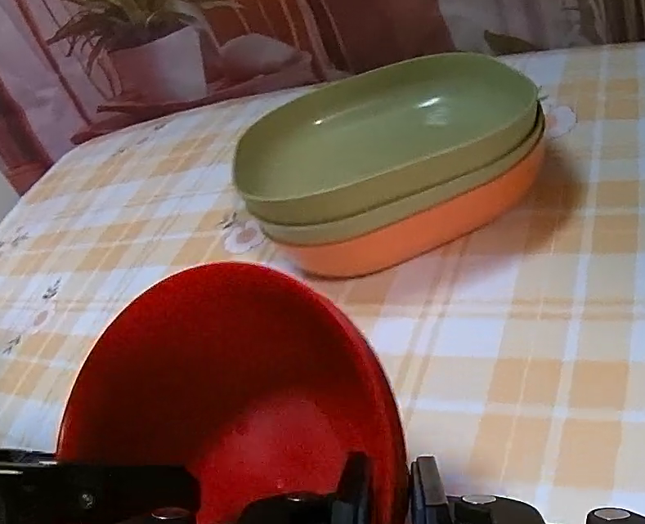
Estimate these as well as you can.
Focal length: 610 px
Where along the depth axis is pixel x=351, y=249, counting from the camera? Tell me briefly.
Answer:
Looks like 266 millimeters.
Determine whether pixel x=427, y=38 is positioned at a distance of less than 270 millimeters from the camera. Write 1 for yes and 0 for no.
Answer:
0
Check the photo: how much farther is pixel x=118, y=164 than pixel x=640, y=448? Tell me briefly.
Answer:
Looks like 387 millimeters.
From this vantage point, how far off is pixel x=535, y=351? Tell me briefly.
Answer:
About 217 millimeters from the camera.
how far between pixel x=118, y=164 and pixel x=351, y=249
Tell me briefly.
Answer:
Around 369 millimeters.
